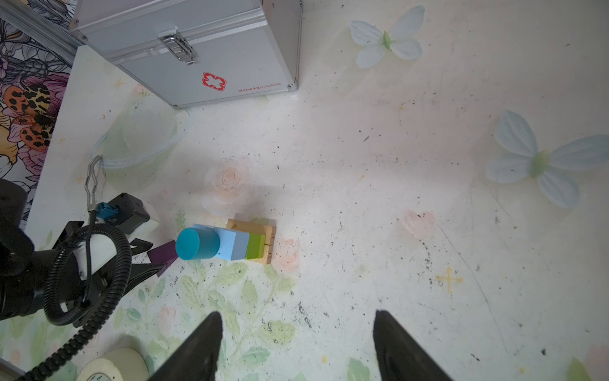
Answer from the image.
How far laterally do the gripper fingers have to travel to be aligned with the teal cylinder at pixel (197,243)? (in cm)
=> Left 9.5 centimetres
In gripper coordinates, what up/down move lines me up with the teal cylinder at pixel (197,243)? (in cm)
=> Down 3.9 centimetres
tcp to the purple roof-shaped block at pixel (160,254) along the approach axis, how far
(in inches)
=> About 8.3 inches
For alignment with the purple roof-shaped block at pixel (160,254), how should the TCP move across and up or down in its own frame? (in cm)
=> Left 21.8 centimetres and down 13.8 centimetres
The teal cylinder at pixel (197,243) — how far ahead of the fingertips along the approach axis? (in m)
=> About 0.107 metres
